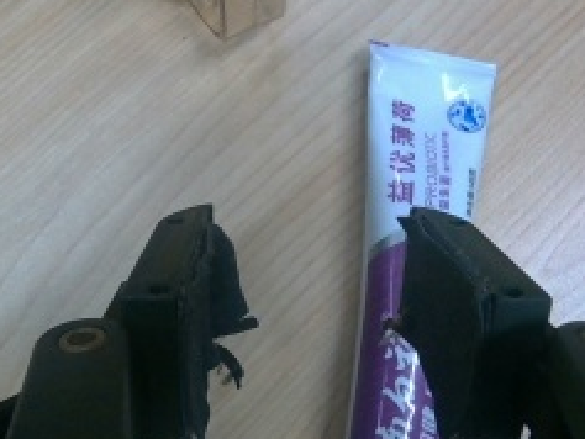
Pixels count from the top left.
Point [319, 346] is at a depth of 184 millimetres.
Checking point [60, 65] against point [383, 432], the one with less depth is point [383, 432].
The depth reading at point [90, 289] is 185 millimetres.
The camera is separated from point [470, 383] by 78 millimetres.
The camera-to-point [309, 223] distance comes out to 190 millimetres.
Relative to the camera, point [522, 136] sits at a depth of 197 millimetres.
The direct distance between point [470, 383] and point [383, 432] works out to 86 millimetres.
